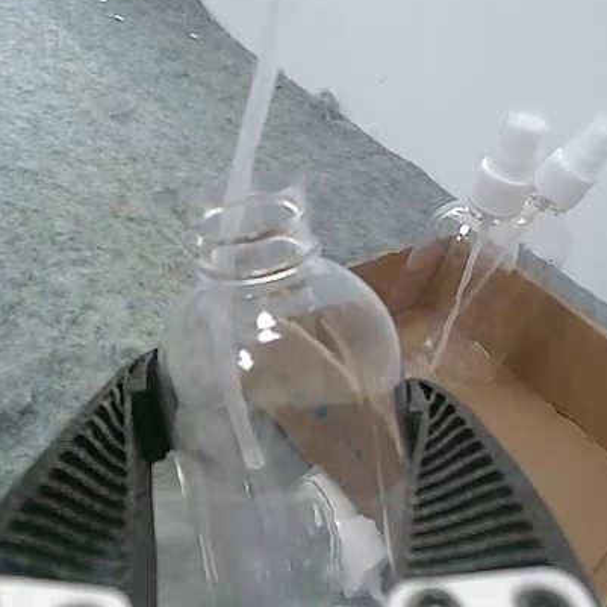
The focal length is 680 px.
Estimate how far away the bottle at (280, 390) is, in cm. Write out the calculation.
True span ~ 3.9 cm
Opposite edges: (171, 397), (402, 384)
Span in pixels = sqrt((402 - 171)**2 + (397 - 384)**2) = 231 px
Depth = focal length * true span / span in pixels = 680 * 3.9 / 231 = 11.5 cm
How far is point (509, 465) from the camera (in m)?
0.10
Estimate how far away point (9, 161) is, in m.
0.39
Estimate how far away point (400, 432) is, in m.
0.12
